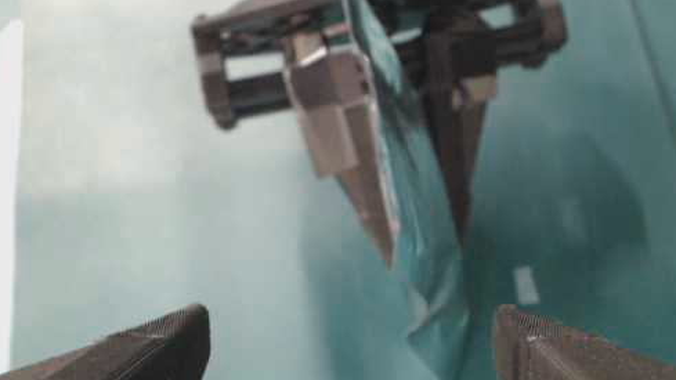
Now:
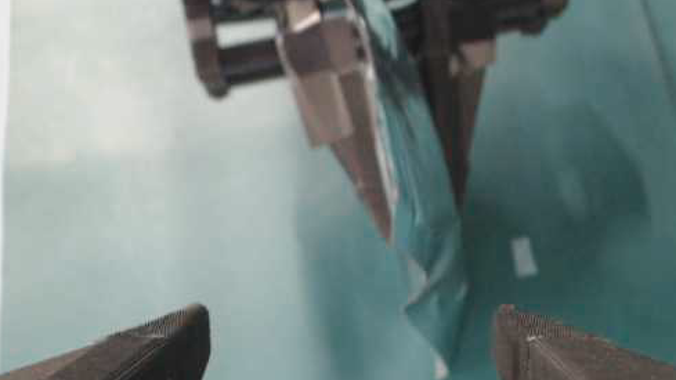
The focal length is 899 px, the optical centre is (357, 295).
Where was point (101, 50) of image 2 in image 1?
[112, 82]
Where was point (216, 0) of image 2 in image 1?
[225, 34]
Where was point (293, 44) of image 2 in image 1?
[300, 78]
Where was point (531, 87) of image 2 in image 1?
[532, 119]
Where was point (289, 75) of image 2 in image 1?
[296, 108]
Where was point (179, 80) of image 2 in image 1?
[188, 112]
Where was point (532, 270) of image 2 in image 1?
[534, 299]
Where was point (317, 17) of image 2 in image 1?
[323, 51]
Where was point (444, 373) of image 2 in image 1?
out of view
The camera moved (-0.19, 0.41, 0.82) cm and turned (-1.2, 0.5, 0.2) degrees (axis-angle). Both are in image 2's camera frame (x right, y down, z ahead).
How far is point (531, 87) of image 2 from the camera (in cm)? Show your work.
Same point in image 1: (532, 119)
Lens distortion: small
Without the rotation = (532, 119) rotated by (1.2, -0.5, -0.2) degrees = (524, 99)
Shift in y = 99 - 87 = 12 px
Pixels from centre = 99 - 295 = -196 px
Depth = (focal length × move down - pixels from centre × move ahead) / shift = (899 × 0.41 - (-196) × 0.82) / 12 = (368.59 - (-160.72)) / 12 = 529.31 / 12 = 44.1 cm
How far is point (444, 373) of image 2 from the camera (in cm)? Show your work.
Same point in image 1: out of view, so can't triangulate
Depth by eye ≈ 39.9 cm
